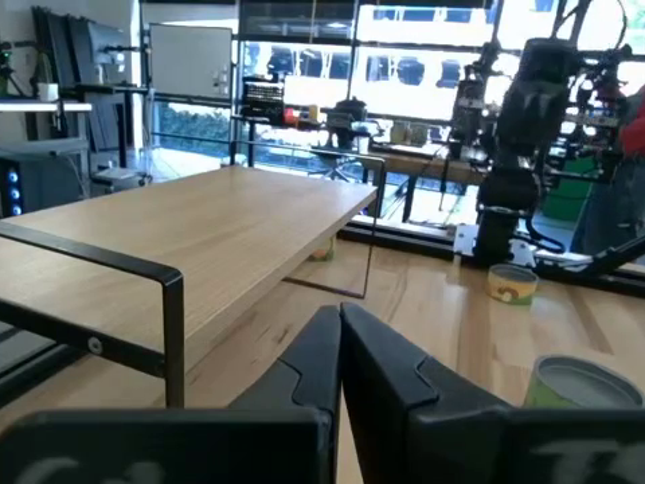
1. How far is pixel x=539, y=98 from me, looking through this camera?
Somewhere near 20.0 inches.
2. Relative to the camera, is pixel x=208, y=135 farther off than pixel x=480, y=307?
Yes.
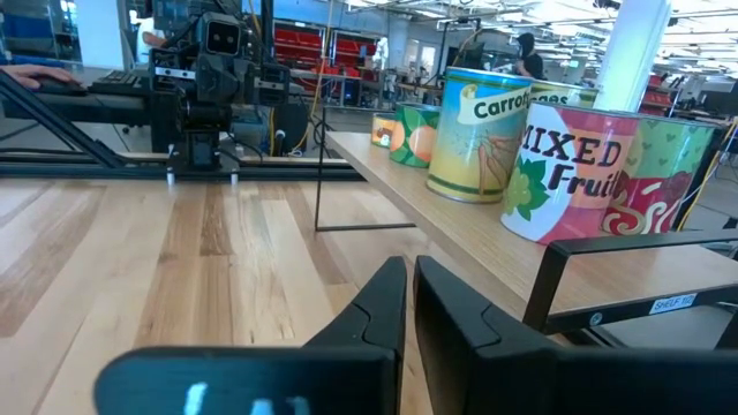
3. How far is pixel x=367, y=266 from me, looking through this camera?
Somewhere near 18.7 inches.
4. Relative to the camera, is pixel x=129, y=274 farther off than pixel x=153, y=111?
No.
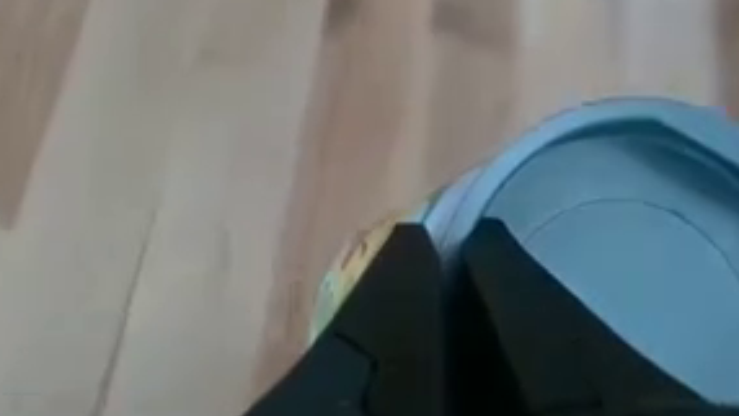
5. How far is pixel x=386, y=96 from me, looking through this camera?
Somewhere near 12.7 inches.
6. Relative to the camera, is pixel x=226, y=228 farther off than pixel x=613, y=195?
Yes.
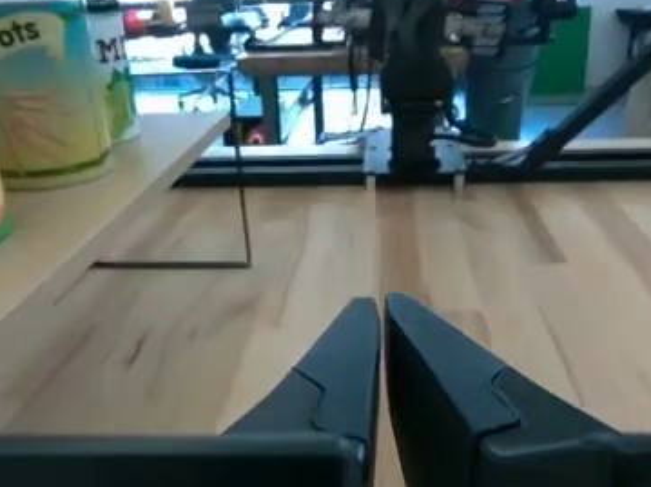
7. How far is pixel x=68, y=214 from me, looking through this camera?
Somewhere near 11.3 inches.
8. Relative to the camera, is pixel x=9, y=343 farther off than pixel x=249, y=299?
No.
